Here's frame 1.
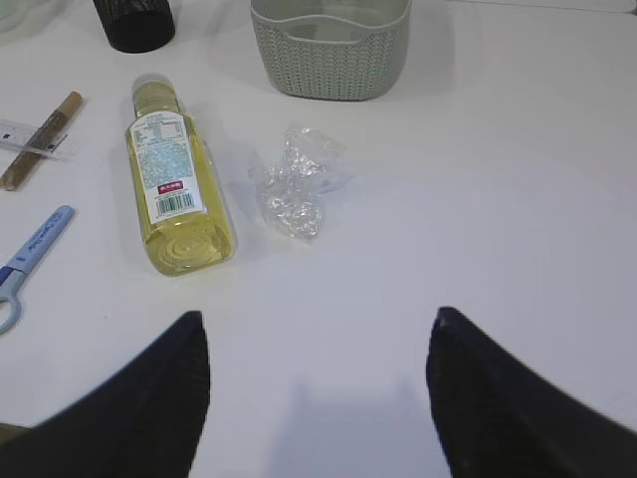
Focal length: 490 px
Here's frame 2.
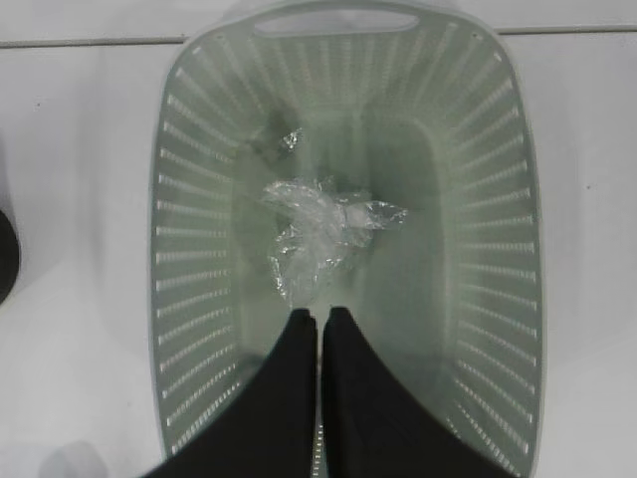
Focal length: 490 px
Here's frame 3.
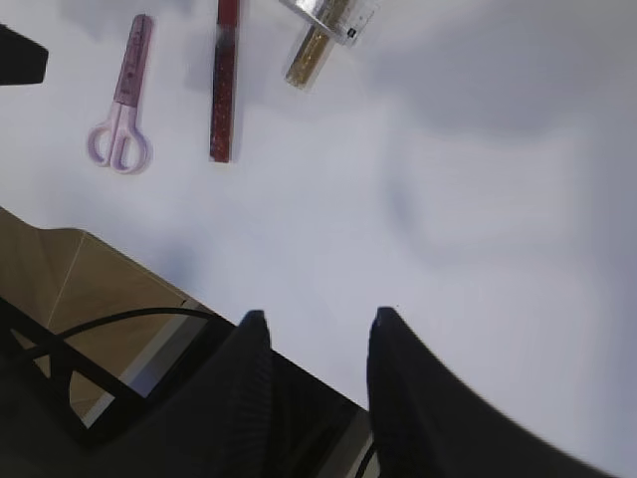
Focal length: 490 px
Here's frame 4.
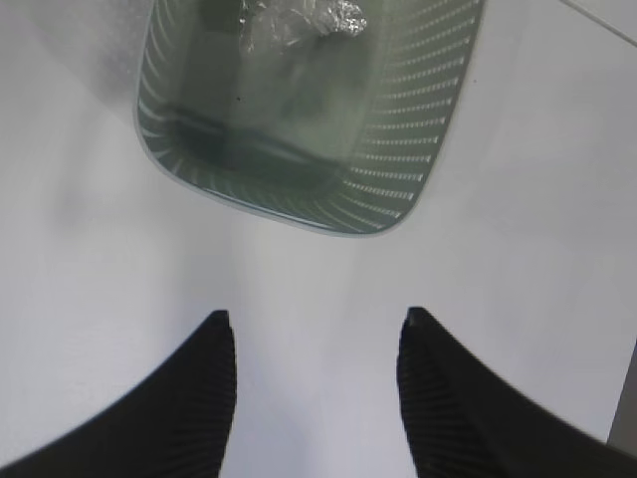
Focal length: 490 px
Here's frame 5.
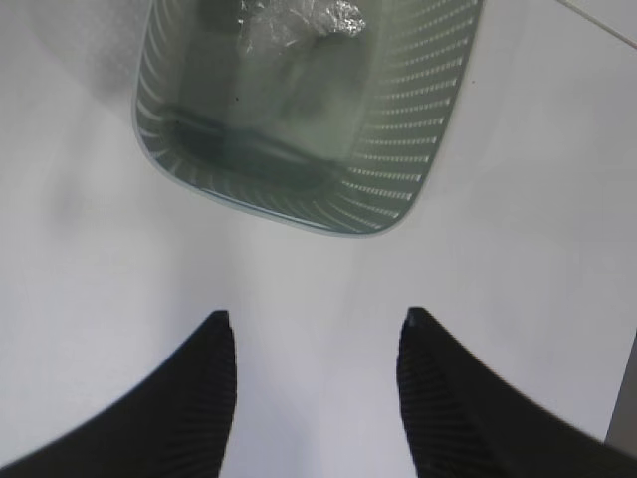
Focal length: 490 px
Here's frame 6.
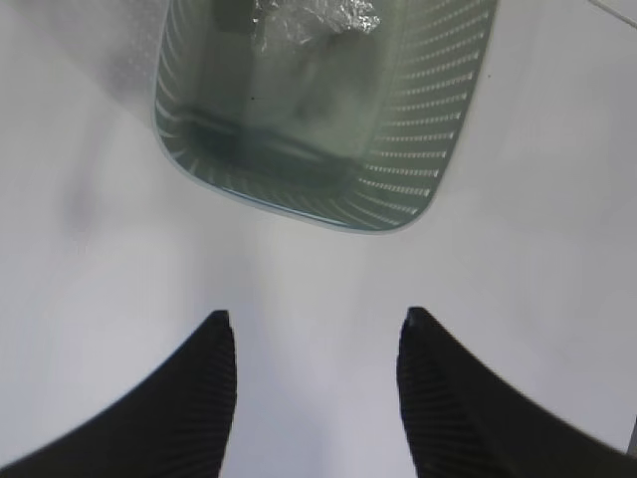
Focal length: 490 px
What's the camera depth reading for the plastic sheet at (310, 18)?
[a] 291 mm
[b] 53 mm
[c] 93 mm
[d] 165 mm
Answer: a
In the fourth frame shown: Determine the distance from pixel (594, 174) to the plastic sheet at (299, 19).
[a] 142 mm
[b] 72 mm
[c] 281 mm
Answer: c
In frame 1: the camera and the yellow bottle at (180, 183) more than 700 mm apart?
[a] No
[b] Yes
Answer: a
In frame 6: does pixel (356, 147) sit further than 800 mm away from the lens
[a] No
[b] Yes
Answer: a
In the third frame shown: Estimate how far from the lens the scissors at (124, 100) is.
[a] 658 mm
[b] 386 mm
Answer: b
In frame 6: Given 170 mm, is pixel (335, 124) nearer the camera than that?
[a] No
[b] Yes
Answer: a
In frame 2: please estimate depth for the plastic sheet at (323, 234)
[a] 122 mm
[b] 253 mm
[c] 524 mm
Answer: b
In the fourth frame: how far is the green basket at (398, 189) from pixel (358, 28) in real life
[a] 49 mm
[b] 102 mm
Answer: b
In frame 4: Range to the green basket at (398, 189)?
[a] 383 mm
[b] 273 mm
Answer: b
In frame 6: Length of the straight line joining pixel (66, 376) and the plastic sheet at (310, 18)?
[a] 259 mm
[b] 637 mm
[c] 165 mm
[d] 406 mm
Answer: a
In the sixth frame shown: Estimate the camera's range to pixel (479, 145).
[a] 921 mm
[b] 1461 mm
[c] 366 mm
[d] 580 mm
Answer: c
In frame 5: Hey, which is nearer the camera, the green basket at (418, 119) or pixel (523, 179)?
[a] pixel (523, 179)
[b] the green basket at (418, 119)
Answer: b
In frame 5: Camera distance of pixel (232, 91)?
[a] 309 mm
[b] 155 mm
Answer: a
